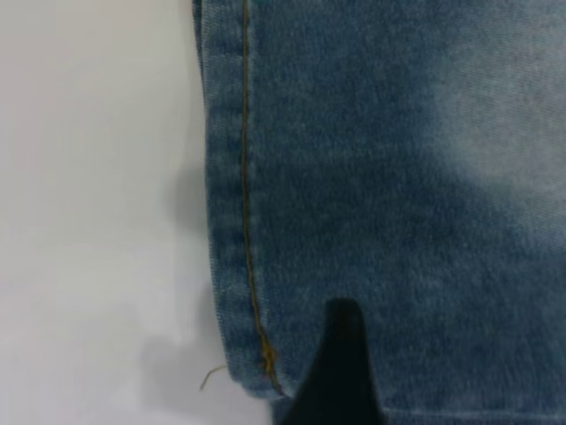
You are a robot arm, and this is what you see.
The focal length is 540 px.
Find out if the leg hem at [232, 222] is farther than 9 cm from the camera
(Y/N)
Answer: Y.
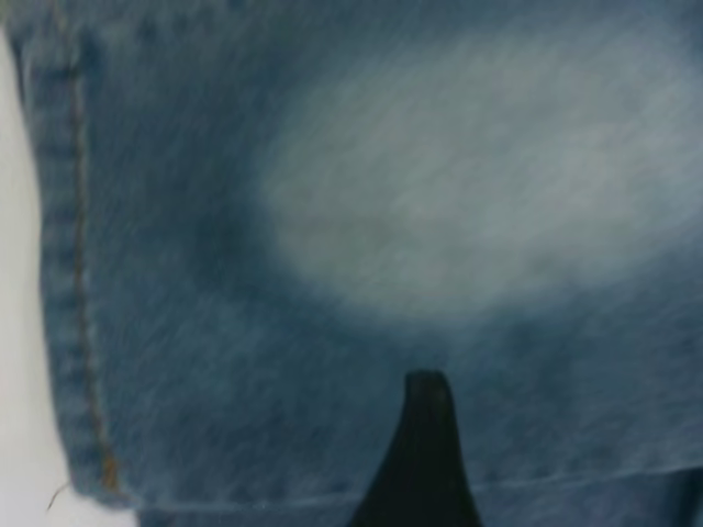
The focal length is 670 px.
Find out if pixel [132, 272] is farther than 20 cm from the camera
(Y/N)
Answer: Y.
